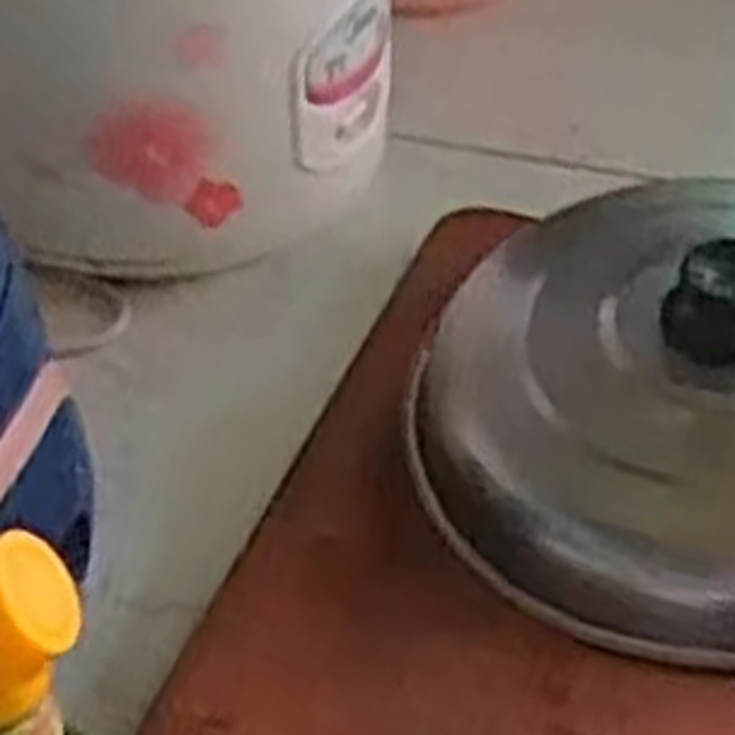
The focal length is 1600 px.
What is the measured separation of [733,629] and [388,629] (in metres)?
0.14

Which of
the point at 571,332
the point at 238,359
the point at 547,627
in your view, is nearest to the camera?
the point at 547,627

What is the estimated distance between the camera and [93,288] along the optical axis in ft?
2.73

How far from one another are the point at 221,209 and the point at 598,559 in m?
0.28

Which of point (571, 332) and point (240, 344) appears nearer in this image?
point (571, 332)

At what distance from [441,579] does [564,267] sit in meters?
0.19

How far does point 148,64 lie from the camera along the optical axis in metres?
0.76

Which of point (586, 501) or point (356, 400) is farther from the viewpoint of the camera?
point (356, 400)

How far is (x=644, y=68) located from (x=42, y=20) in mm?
373

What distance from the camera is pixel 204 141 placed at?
0.79 m

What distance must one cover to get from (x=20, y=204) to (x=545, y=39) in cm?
37.2

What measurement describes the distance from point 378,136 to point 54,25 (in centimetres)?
25.3

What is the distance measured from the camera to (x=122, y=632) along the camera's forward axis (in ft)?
2.19

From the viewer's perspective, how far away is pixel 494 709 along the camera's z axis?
2.013 ft

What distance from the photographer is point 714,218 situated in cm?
76.5

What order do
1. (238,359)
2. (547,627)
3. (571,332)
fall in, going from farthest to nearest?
(238,359)
(571,332)
(547,627)

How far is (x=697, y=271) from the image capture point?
2.236 ft

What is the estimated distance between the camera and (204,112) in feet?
2.58

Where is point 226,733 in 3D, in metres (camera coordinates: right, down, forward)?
(-0.055, 0.142, 0.615)

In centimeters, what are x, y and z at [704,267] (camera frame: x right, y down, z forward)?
(14.3, -4.2, 68.0)

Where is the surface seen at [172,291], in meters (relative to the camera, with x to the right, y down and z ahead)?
(-0.100, -0.039, 0.825)

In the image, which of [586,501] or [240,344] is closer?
[586,501]

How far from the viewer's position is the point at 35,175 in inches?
31.54
